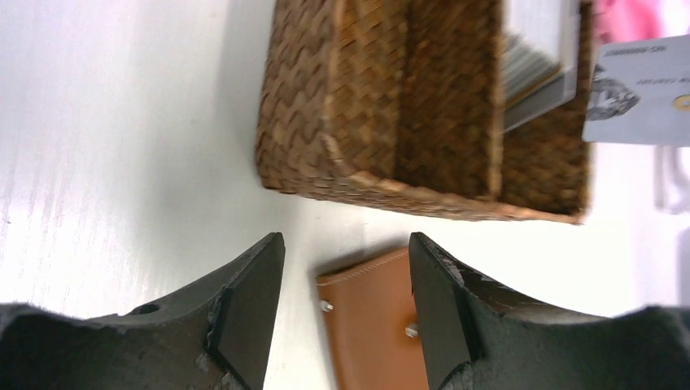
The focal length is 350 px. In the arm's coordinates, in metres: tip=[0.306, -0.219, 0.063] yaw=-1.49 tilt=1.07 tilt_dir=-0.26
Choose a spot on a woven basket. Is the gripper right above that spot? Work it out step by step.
Woven basket: at (382, 137)
Spot straight below the gripper: (293, 237)
Offset right in the picture ≈ 0.057 m
Offset up in the picture ≈ 0.064 m
Picture right, in the arm's axes = (cos(yaw), sin(yaw)) = (cos(-1.49), sin(-1.49)) = (0.081, -0.997)
Picture up, in the arm's axes = (-sin(yaw), cos(yaw)) = (0.997, 0.081)
Move = offset right × picture right + offset up × picture up = 0.057 × (0.081, -0.997) + 0.064 × (0.997, 0.081) = (0.068, -0.052) m
Goal = tip + move = (0.306, -0.219) + (0.068, -0.052) = (0.374, -0.271) m
Length of the move = √(0.068² + (-0.052)²) = 0.086 m
Lined up (within 0.02 m)? 0.086 ≥ 0.02, so no
